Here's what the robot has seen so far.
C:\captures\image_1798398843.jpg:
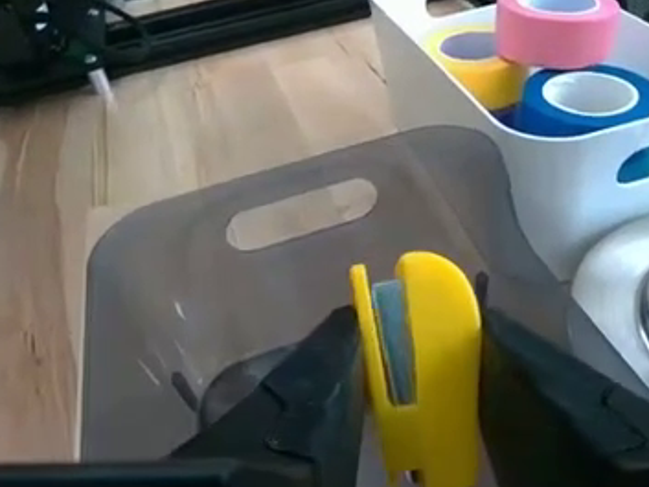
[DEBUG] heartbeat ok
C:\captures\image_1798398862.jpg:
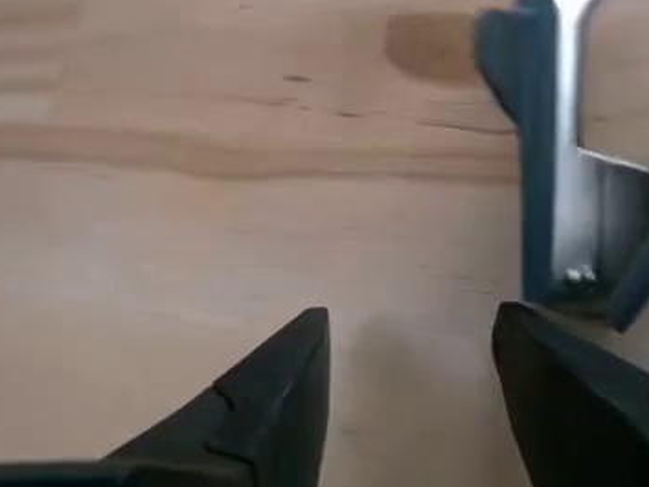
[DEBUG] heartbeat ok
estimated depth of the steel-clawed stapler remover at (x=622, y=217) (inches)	3.4
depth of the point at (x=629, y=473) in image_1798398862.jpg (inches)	2.4
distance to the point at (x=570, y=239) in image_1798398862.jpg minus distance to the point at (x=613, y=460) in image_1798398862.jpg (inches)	0.9
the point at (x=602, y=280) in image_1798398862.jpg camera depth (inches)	3.5
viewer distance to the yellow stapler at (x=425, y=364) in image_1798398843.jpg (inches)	3.8
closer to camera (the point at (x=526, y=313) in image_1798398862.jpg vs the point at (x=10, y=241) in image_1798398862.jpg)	point at (x=526, y=313) in image_1798398862.jpg
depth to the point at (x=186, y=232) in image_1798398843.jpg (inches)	8.3
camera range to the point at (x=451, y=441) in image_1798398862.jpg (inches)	4.4
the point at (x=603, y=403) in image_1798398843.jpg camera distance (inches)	2.6
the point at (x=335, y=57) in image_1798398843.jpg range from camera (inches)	18.0
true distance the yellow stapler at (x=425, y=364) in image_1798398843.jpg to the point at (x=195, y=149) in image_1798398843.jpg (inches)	12.4
